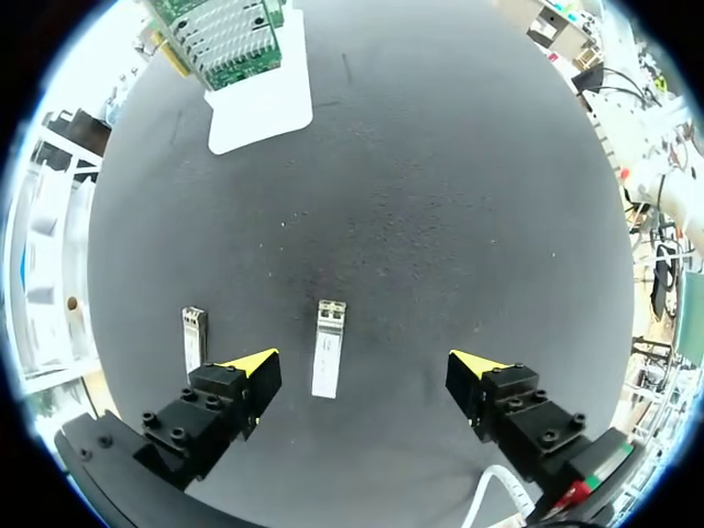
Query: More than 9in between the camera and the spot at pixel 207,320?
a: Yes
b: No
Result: b: No
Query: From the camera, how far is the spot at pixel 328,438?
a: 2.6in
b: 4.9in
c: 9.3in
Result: b: 4.9in
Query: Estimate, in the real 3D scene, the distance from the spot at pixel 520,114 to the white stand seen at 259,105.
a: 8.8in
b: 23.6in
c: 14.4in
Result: a: 8.8in
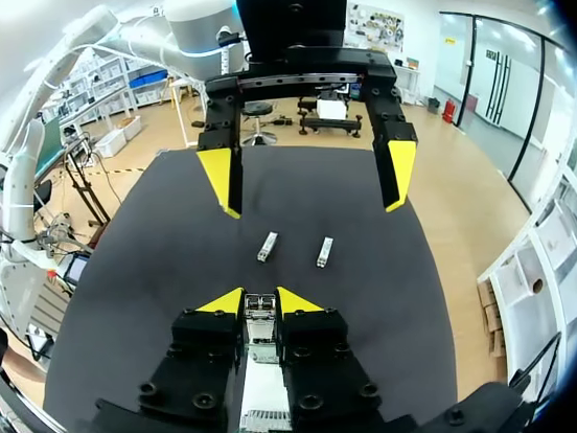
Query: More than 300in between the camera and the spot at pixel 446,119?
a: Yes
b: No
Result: b: No
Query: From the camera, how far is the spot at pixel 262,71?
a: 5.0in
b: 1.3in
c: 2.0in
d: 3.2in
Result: a: 5.0in
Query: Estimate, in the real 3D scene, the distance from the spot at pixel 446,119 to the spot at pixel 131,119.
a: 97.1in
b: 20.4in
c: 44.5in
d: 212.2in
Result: d: 212.2in
